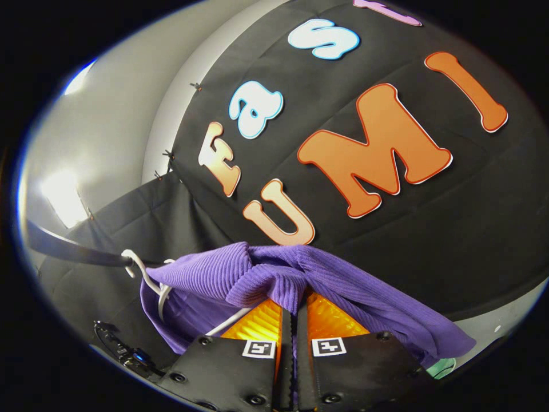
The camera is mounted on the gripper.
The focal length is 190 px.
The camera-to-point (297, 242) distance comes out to 711 mm.
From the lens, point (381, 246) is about 518 mm away.
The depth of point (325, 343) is 59 mm.
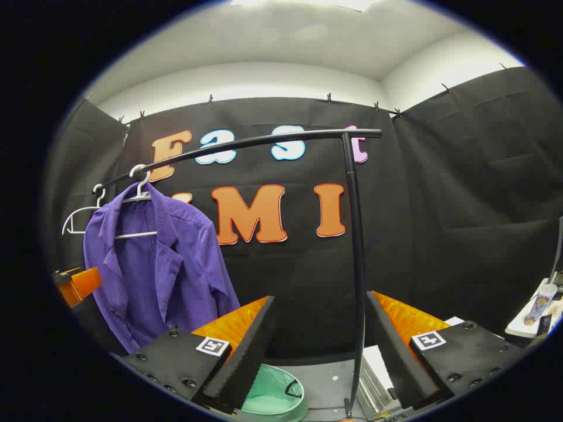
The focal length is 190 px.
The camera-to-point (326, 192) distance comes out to 992 mm.
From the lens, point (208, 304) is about 417 mm away.
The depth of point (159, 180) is 895 mm.
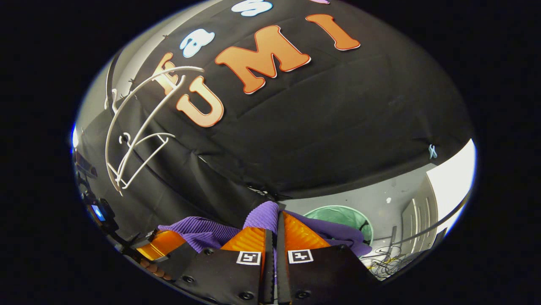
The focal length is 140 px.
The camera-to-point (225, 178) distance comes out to 1097 mm.
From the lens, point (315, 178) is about 965 mm away.
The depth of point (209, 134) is 788 mm.
